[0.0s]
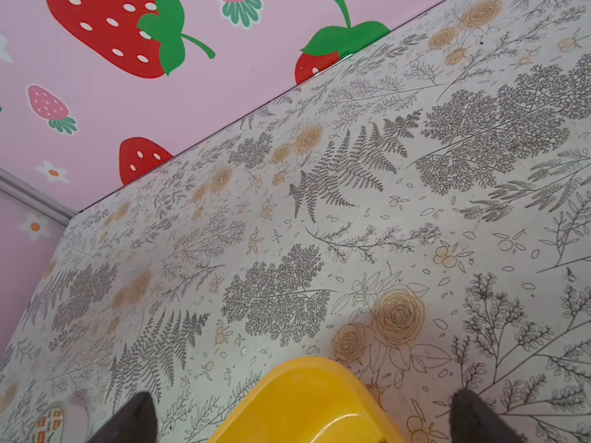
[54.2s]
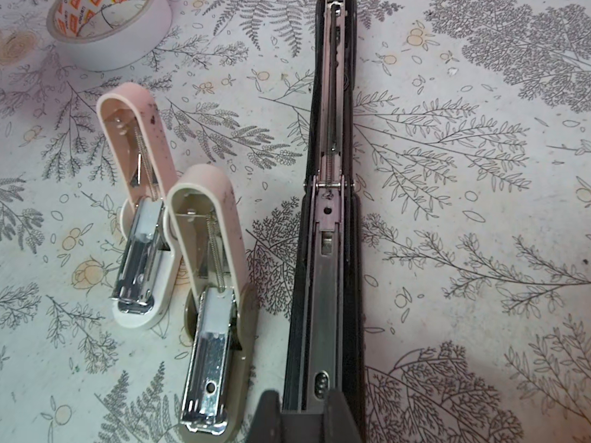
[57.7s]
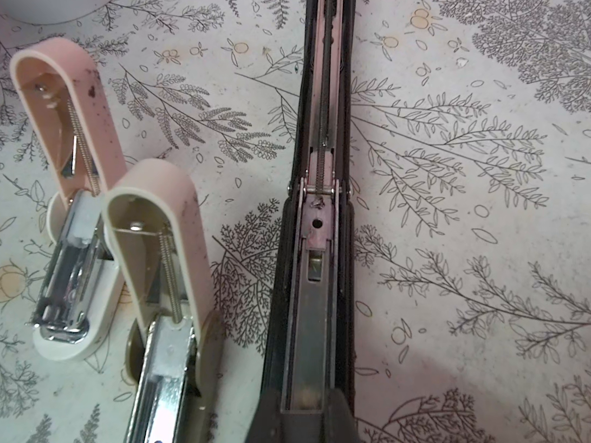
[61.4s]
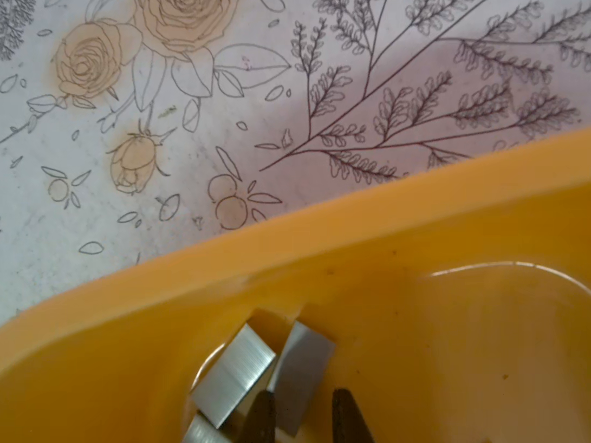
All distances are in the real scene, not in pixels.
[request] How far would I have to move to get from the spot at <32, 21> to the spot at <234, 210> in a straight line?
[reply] 0.10 m
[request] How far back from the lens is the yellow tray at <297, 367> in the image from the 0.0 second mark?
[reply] 0.21 m
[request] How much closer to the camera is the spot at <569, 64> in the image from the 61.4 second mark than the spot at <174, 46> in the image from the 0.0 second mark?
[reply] 0.43 m
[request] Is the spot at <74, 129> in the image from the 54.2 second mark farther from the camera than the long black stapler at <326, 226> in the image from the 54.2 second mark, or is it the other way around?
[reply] the spot at <74, 129> in the image from the 54.2 second mark
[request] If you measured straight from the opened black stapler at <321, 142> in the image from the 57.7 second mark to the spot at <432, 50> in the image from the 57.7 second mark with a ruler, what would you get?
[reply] 0.11 m
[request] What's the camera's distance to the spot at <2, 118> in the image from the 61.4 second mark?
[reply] 0.14 m
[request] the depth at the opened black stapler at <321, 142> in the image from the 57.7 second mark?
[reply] 0.15 m
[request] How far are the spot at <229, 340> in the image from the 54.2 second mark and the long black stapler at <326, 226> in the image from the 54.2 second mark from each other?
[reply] 0.06 m
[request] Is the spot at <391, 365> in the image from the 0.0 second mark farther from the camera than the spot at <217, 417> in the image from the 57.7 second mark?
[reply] yes
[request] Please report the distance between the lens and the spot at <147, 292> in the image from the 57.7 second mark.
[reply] 0.12 m
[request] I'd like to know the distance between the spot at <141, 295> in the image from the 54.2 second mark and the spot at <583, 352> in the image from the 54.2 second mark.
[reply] 0.20 m
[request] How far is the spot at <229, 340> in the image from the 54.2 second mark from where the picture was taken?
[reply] 0.16 m
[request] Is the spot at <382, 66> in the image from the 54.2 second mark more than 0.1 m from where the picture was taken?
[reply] yes
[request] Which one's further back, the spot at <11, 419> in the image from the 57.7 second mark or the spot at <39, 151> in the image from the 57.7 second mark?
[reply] the spot at <39, 151> in the image from the 57.7 second mark
